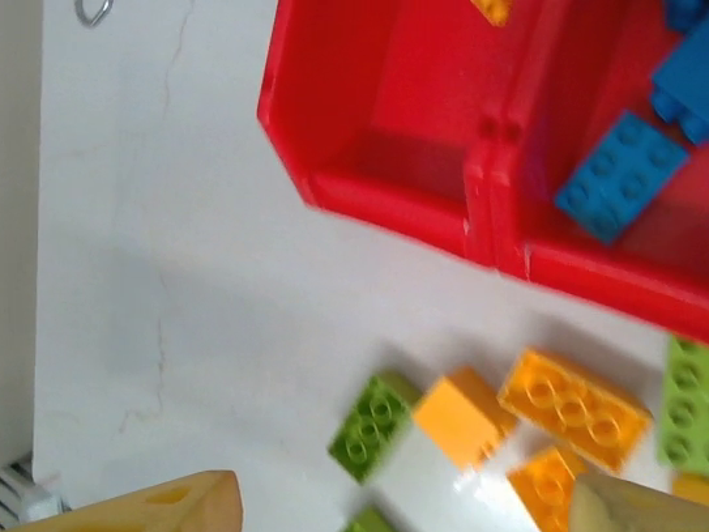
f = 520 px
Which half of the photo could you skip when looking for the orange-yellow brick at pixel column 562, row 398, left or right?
left
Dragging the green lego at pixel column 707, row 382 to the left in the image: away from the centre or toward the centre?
toward the centre
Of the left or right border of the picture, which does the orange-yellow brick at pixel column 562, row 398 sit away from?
left
